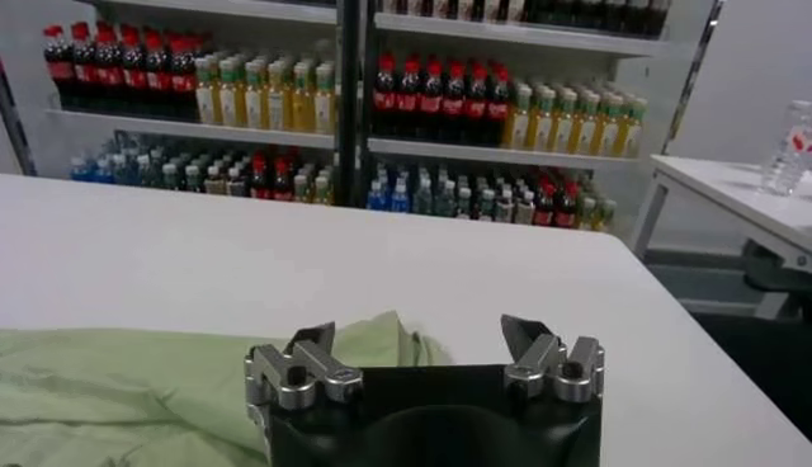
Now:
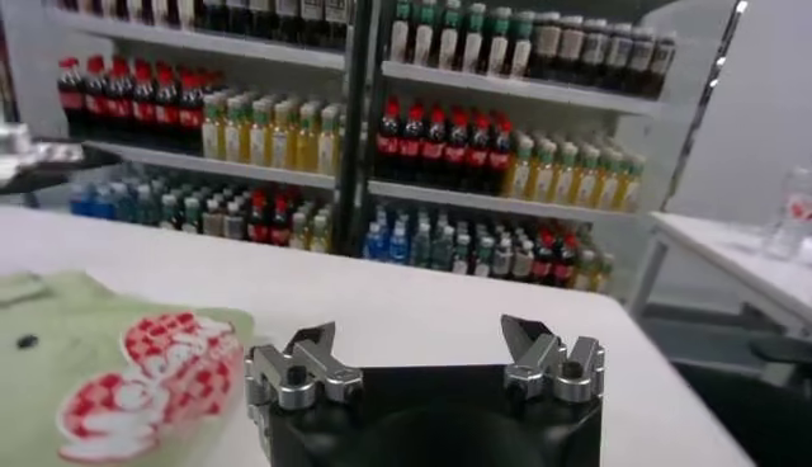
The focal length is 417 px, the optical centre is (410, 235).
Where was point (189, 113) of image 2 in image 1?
[182, 78]
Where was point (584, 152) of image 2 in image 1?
[583, 98]
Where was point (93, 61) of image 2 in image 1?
[77, 28]
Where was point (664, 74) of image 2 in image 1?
[665, 10]
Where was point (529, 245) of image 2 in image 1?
[530, 195]
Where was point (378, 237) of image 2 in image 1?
[380, 195]
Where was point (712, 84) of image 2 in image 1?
[713, 23]
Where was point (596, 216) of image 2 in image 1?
[597, 163]
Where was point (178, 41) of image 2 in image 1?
[161, 2]
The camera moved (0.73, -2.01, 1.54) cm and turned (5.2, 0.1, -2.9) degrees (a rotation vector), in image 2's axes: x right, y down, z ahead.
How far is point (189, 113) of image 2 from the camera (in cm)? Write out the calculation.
Same point in image 1: (182, 78)
Lens distortion: small
Corrected for the turn = (182, 78) rotated by (-5.2, -0.1, 2.9) degrees = (195, 109)
Parallax in x = 195 - 189 = 6 px, too small to triangulate
Estimated depth ≈ 127.2 cm
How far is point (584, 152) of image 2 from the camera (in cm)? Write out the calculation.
Same point in image 1: (583, 98)
Lens distortion: small
Corrected for the turn = (583, 98) rotated by (-5.2, -0.1, 2.9) degrees = (584, 147)
Parallax in y = 147 - 152 = -5 px, too small to triangulate
Estimated depth ≈ 130.8 cm
